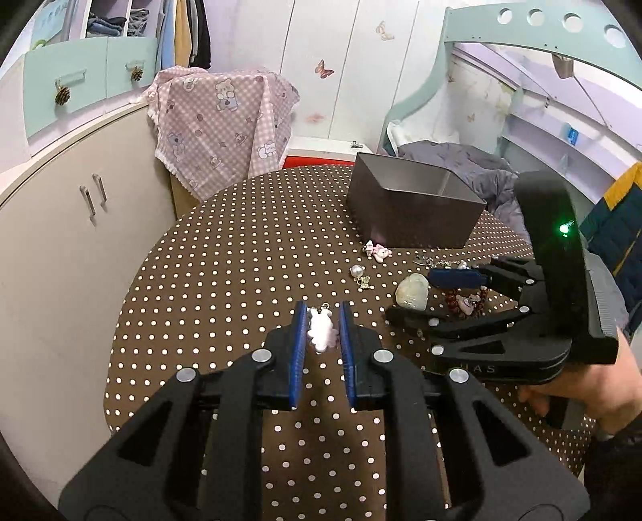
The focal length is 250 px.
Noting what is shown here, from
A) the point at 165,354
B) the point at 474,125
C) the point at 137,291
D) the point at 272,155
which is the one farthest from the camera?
the point at 474,125

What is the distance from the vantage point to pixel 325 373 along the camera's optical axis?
14.4 centimetres

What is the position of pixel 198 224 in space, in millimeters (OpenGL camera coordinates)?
(-129, 25, -235)

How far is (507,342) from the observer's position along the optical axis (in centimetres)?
10.1

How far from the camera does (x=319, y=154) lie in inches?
54.73

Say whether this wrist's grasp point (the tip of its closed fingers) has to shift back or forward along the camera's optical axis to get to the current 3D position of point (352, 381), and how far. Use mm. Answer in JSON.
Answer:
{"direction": "back", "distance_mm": 60}

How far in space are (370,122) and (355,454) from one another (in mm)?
1793

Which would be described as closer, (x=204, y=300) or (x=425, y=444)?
(x=425, y=444)

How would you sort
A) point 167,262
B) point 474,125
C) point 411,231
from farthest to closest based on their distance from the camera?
point 474,125, point 411,231, point 167,262

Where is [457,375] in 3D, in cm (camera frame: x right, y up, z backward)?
(4.3, -4.1, -6.3)

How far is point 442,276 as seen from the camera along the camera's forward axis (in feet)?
0.682

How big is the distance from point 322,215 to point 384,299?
0.413ft

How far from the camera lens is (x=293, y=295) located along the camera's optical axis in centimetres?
18.9

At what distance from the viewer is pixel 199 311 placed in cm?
16.2

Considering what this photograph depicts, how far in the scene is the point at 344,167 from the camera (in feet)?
1.326

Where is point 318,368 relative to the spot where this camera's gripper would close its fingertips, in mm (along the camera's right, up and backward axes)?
(-2, -43, -16)

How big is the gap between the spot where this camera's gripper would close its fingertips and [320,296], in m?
0.064

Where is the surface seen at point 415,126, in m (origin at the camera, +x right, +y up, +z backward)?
(0.685, 0.895, -1.571)

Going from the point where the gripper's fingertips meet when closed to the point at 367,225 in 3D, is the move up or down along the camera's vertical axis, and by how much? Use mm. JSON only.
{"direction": "up", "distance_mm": 57}

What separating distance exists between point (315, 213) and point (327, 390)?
7.65 inches

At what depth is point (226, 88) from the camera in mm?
730

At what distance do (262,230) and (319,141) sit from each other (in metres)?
1.457

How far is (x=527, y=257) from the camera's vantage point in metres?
0.301

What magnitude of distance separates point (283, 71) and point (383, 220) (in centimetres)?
153.2

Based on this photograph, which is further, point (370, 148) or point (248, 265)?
point (370, 148)

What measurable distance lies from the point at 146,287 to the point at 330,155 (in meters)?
1.376

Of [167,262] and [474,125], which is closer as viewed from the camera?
[167,262]
